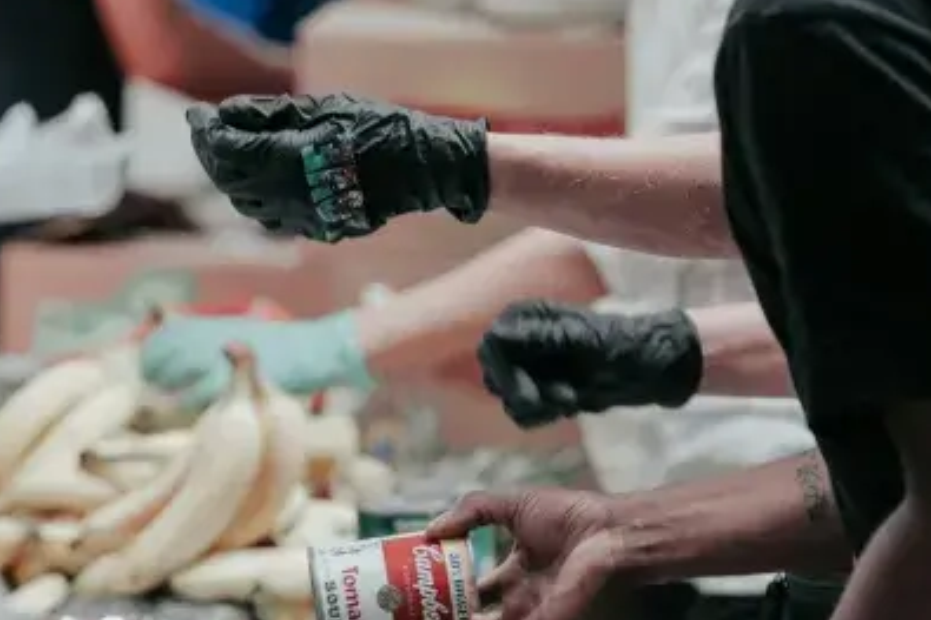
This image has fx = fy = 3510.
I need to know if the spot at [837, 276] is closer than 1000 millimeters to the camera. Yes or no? no
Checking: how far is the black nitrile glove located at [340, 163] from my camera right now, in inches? 85.5 inches
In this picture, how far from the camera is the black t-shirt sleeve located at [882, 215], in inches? 64.1 inches
